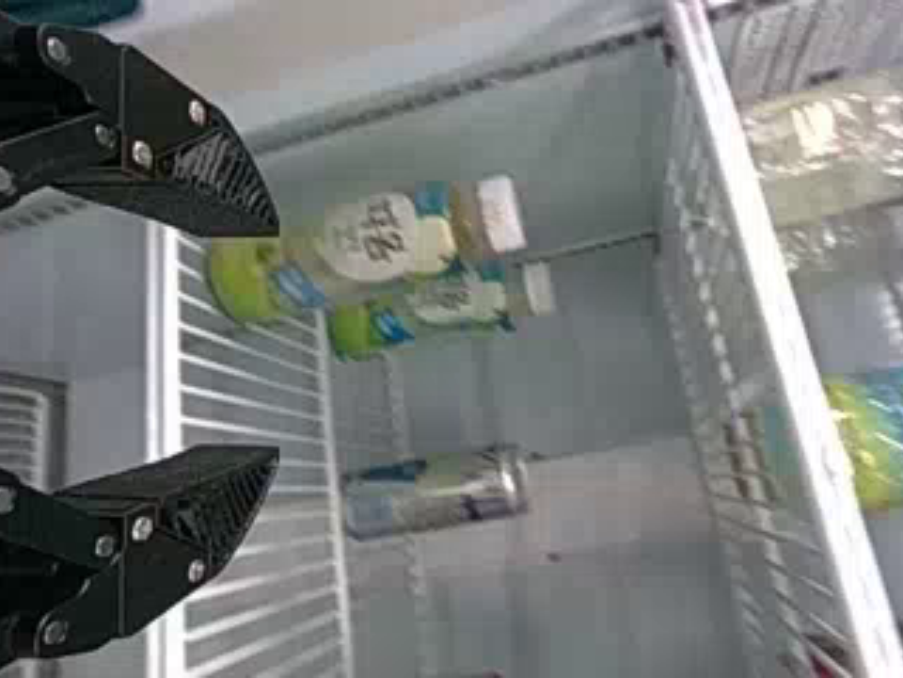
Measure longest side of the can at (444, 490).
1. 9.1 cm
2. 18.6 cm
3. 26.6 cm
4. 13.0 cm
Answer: 4. 13.0 cm
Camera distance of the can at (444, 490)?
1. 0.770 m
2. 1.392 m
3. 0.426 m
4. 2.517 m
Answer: 3. 0.426 m
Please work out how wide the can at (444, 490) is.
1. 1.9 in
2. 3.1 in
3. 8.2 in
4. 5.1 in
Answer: 1. 1.9 in
